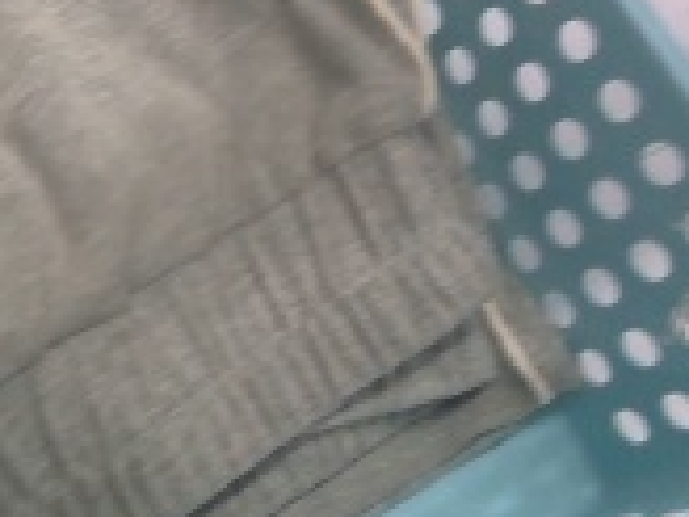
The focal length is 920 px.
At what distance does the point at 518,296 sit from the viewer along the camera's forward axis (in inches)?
8.97

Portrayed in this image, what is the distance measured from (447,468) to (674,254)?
0.069m

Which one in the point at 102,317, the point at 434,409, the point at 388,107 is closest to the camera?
the point at 102,317

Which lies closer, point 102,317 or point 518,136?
point 102,317

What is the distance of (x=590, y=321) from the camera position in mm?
217

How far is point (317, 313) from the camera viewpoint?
19.2 cm

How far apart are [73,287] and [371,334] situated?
0.204ft

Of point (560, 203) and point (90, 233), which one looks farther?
point (560, 203)

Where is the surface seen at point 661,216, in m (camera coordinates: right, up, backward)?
(0.062, 0.009, -0.192)

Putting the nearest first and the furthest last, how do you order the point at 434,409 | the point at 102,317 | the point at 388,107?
1. the point at 102,317
2. the point at 388,107
3. the point at 434,409

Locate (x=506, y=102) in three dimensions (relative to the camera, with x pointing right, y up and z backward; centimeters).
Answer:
(3.6, 3.6, -21.3)

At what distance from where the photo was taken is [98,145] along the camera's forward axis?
186mm

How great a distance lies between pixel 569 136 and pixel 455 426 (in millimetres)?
70

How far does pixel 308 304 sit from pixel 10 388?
64 millimetres

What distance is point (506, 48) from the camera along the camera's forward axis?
207 millimetres

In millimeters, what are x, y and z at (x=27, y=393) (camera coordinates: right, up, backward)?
(-57, -24, -158)

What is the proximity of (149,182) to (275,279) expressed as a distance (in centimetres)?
3.3

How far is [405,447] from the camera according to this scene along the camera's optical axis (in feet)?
0.701

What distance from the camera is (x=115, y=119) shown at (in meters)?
0.194

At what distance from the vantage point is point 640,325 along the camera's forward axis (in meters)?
0.206

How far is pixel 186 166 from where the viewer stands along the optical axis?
7.57 inches

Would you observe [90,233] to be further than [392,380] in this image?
No

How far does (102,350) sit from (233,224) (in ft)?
0.128
